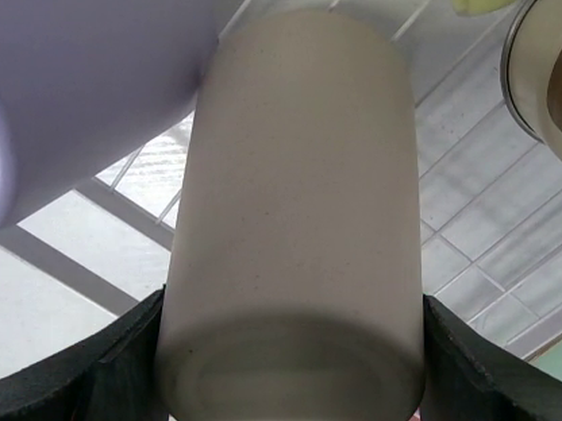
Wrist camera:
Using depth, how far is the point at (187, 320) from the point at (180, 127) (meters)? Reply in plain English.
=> The direct distance between the point at (187, 320) and the point at (180, 127) works out to 0.191 m.
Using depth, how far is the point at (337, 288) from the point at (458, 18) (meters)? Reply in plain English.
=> The direct distance between the point at (337, 288) and the point at (458, 18) works out to 0.189 m.
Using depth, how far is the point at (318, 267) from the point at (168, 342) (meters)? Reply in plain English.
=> The direct distance between the point at (318, 267) and the point at (168, 342) works out to 0.035 m.
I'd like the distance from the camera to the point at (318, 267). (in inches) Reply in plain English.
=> Along the camera's viewing axis, the point at (318, 267) is 4.2 in out.
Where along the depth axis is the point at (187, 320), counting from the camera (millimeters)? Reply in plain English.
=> From the viewpoint of this photo, the point at (187, 320) is 109 mm away.
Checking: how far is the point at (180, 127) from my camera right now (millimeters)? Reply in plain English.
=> The distance from the camera to the point at (180, 127) is 285 mm.
